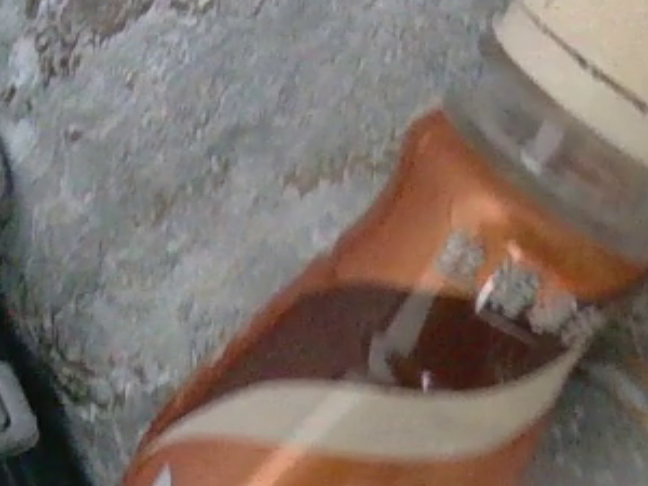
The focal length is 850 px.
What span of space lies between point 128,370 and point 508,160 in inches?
6.35

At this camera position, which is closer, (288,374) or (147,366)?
(288,374)

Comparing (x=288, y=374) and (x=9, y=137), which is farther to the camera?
(x=9, y=137)

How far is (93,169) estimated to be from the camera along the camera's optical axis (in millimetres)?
225

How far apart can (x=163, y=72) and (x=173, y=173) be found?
2.2cm

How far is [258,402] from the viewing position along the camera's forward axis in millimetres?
111

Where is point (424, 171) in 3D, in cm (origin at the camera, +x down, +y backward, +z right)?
(-0.8, -10.1, 1.2)

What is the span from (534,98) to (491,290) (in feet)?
0.07

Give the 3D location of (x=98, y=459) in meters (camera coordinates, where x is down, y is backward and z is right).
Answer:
(0.064, -0.252, -0.066)

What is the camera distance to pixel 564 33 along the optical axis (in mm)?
89

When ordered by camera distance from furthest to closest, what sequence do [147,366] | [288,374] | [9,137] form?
[9,137], [147,366], [288,374]

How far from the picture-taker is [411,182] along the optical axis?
10.3 centimetres

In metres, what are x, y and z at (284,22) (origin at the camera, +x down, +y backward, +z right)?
(-0.041, -0.167, -0.007)

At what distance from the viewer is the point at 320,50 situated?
0.529ft

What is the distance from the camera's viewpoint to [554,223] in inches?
3.63

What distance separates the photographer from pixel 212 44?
184mm

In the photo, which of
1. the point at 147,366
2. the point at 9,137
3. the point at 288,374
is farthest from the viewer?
the point at 9,137

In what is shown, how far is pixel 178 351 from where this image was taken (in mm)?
212

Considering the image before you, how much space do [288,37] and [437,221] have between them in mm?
80

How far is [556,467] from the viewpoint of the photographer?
136mm

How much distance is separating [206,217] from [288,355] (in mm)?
90

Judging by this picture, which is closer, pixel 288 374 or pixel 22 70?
pixel 288 374

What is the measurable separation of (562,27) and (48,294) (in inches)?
7.83
